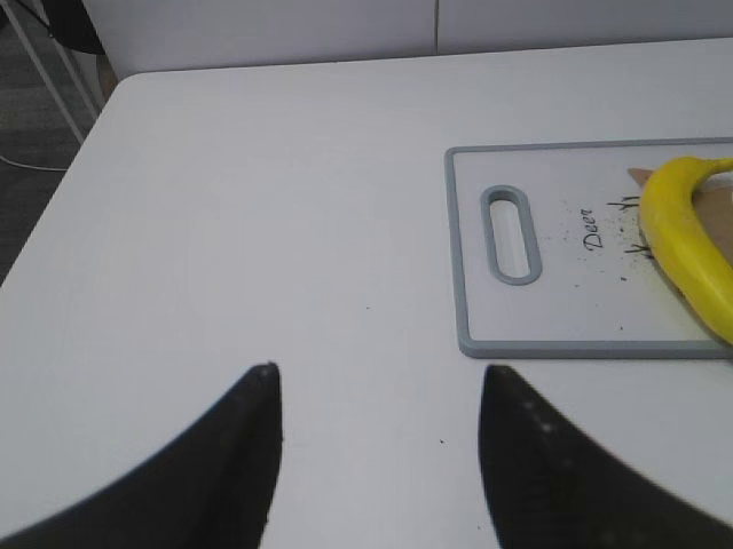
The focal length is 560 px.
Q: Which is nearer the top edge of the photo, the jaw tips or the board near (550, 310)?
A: the board near (550, 310)
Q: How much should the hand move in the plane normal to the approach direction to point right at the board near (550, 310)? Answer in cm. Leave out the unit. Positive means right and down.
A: [13, 11]
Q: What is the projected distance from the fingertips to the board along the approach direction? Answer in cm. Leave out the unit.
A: 27
